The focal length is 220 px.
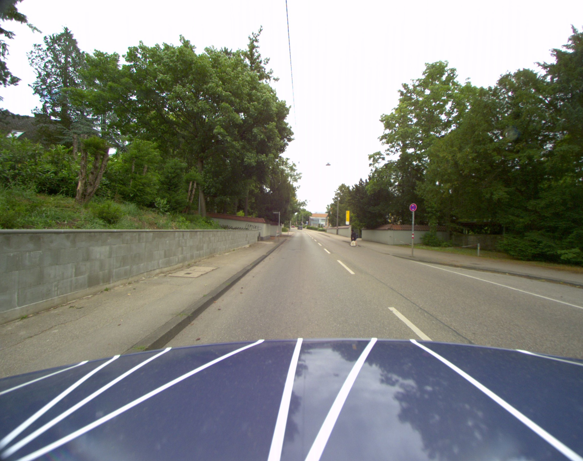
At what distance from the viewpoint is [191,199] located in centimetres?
1307

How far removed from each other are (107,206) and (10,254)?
211 inches

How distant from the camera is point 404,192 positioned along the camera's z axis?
2524 cm

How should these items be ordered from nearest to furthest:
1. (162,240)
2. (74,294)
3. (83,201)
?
(74,294), (162,240), (83,201)

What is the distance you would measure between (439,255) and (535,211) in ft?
16.1

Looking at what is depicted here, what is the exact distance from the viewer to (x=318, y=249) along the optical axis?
51.2ft

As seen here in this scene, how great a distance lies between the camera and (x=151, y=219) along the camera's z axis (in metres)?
9.63

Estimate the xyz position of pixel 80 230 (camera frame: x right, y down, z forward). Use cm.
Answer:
(-508, 1, 552)

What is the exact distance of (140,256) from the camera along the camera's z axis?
18.2 ft

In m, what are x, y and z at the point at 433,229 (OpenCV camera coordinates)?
(13.26, -0.09, 19.90)

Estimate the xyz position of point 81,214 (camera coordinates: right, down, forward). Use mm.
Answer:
(-5579, -413, 6091)

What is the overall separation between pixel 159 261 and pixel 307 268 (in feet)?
17.1

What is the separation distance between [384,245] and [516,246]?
9.74m

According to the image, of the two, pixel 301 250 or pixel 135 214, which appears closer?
pixel 135 214

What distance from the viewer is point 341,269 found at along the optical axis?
8288 mm

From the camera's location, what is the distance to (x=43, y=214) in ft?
18.2

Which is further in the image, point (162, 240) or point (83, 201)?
point (83, 201)

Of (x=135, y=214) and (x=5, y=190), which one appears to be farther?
(x=135, y=214)

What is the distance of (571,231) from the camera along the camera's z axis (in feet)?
30.5

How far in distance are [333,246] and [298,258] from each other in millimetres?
7408

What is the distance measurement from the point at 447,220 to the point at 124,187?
24011mm

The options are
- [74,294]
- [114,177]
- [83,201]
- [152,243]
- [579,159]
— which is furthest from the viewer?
[579,159]

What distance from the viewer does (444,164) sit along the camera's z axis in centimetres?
1071
